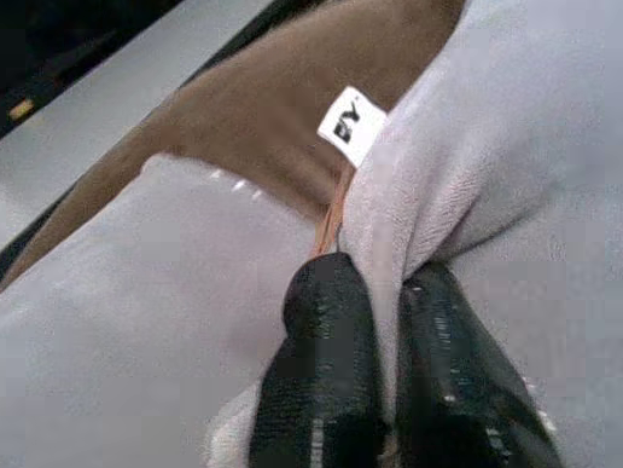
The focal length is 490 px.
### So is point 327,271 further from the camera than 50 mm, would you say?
yes

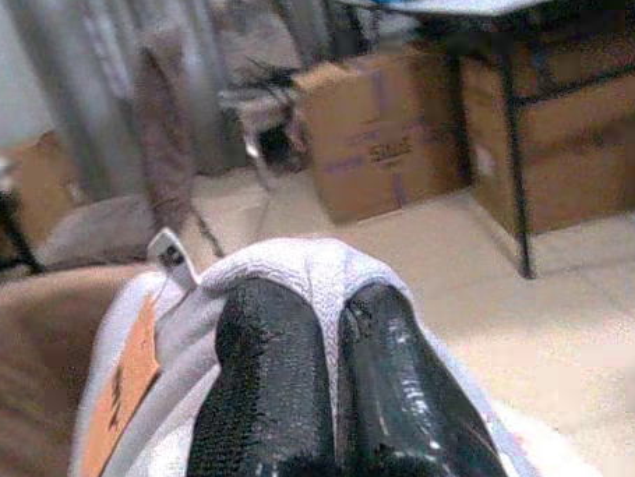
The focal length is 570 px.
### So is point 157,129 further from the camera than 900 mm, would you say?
yes

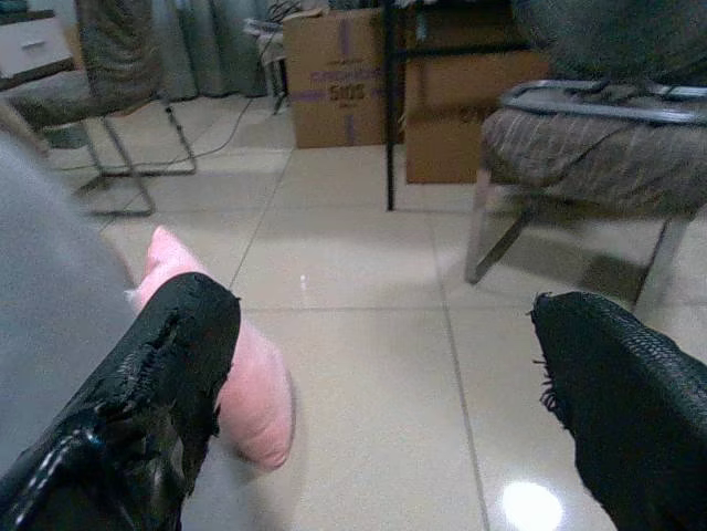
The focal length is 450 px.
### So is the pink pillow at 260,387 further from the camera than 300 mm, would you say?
yes

